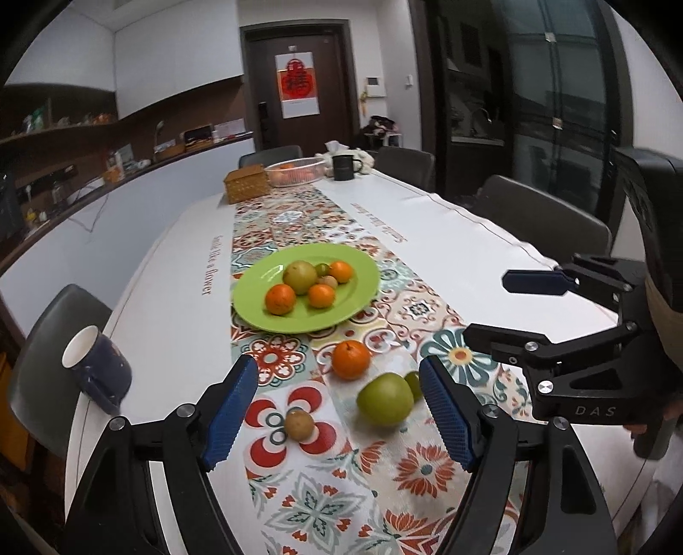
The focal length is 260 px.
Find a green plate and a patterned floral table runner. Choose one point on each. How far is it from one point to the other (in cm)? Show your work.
Green plate: pixel (357, 293), depth: about 35.3 cm
Patterned floral table runner: pixel (361, 488), depth: about 17.0 cm
Difference in the image plane: about 15.8 cm
Depth difference = 35.3 - 17.0 = 18.3 cm
Distance = sqrt(difference in the image plane^2 + depth difference^2) = sqrt(15.8^2 + 18.3^2) = 24.2 cm
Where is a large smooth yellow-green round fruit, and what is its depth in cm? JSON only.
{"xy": [385, 401], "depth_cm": 19.8}
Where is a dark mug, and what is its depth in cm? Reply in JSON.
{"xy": [342, 162], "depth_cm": 90.9}
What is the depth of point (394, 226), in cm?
55.4
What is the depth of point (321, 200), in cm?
76.5
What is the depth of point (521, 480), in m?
0.140
